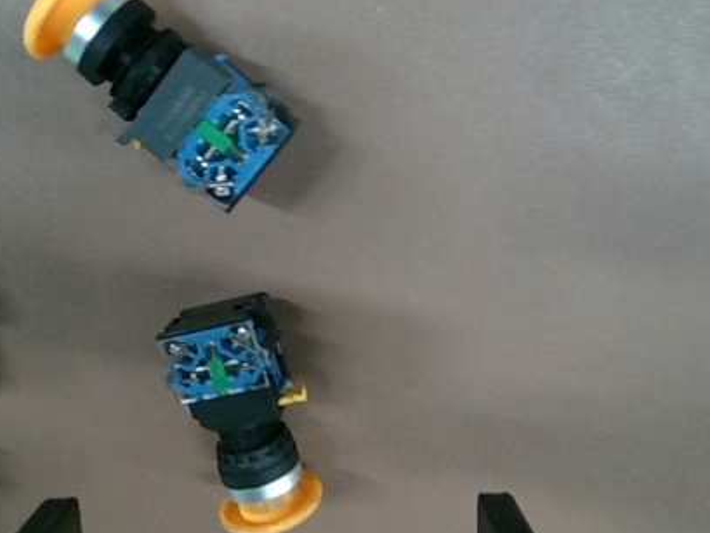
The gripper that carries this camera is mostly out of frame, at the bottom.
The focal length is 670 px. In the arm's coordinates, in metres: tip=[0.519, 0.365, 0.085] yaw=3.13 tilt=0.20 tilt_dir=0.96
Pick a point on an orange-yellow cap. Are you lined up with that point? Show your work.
Orange-yellow cap: at (273, 518)
Going straight down, the gripper lands at: (321, 357)
Offset right in the picture ≈ -0.014 m
Offset up in the picture ≈ -0.049 m
Picture right, in the arm's axes = (cos(yaw), sin(yaw)) = (cos(3.13), sin(3.13)) = (-1.000, 0.012)
Picture up, in the arm's axes = (-sin(yaw), cos(yaw)) = (-0.012, -1.000)
Move = offset right × picture right + offset up × picture up = -0.014 × (-1.000, 0.012) + (-0.049) × (-0.012, -1.000) = (0.015, 0.049) m
Target = tip + move = (0.519, 0.365) + (0.015, 0.049) = (0.534, 0.414) m
Length of the move = √(0.015² + 0.049²) = 0.051 m
Lined up (within 0.02 m)? 0.051 ≥ 0.02, so no
